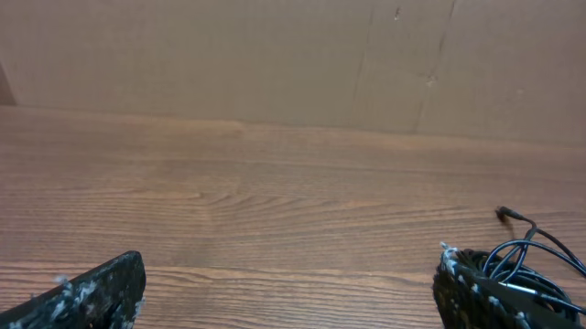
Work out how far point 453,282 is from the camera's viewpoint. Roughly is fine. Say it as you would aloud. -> Nine centimetres.
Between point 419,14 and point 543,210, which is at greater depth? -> Point 419,14.
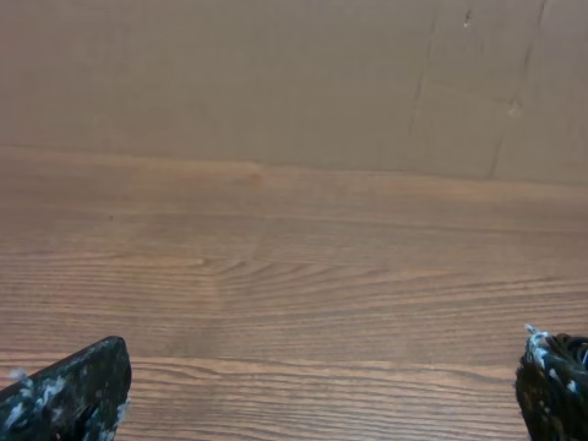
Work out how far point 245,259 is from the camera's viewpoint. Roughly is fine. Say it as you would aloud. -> Forty-one centimetres.
